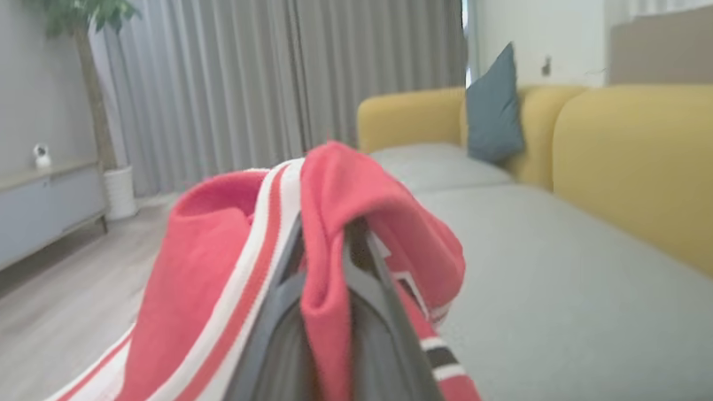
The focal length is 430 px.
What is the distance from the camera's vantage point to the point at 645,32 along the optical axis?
1.50m

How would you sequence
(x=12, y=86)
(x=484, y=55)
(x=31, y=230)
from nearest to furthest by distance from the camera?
1. (x=31, y=230)
2. (x=12, y=86)
3. (x=484, y=55)

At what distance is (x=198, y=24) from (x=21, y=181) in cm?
205.4

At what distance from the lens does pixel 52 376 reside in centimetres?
128.2

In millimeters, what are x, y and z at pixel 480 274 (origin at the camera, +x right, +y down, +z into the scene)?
(253, 152, 916)

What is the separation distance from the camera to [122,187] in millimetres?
3024

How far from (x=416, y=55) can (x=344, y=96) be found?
0.69m

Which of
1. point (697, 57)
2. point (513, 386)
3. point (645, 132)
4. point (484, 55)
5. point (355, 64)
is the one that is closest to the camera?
point (513, 386)

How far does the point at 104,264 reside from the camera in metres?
2.22

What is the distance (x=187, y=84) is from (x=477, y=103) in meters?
2.61

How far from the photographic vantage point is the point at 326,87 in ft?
11.99

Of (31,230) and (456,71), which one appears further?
(456,71)

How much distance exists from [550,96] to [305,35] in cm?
241.5

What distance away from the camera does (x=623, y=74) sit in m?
1.64

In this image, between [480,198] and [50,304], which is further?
[50,304]

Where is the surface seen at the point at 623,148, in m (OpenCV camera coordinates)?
(0.700, -0.138, 1.164)

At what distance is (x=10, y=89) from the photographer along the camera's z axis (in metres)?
2.40

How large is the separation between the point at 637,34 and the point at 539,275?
118.0 centimetres

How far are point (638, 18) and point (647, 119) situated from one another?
2.244 feet

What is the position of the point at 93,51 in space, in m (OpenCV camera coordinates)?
(-2.077, -1.176, 3.198)

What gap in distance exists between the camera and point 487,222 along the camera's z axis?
120.7 centimetres

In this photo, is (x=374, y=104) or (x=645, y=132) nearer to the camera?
(x=645, y=132)

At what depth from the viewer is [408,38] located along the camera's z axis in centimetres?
357.9
